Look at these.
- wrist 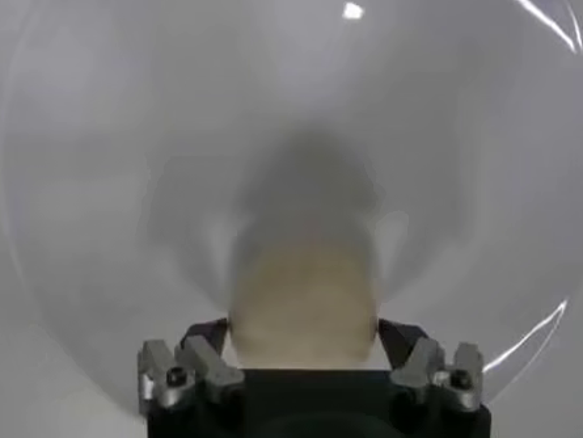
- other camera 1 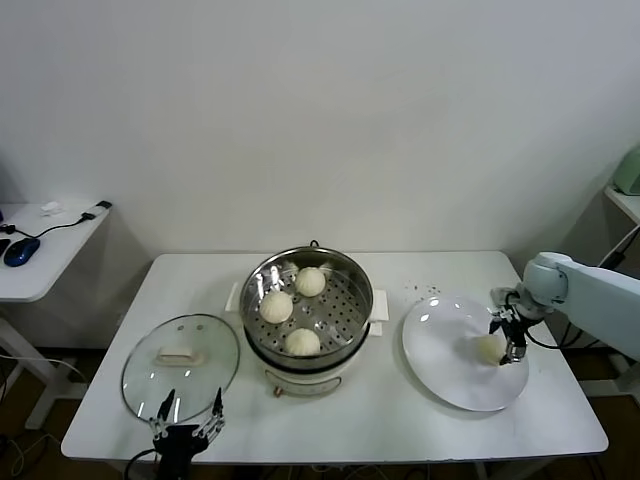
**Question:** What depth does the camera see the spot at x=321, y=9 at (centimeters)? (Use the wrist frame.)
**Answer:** 23.3 centimeters

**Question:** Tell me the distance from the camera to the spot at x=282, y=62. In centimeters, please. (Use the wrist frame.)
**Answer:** 23.5 centimeters

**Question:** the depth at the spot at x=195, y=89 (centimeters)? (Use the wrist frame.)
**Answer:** 23.3 centimeters

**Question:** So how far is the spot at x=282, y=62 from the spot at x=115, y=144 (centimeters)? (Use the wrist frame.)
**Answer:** 10.1 centimeters

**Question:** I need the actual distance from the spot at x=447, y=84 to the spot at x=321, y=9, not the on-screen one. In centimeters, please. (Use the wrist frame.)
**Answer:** 7.9 centimeters

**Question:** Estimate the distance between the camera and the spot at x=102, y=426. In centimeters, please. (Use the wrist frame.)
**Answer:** 24.2 centimeters

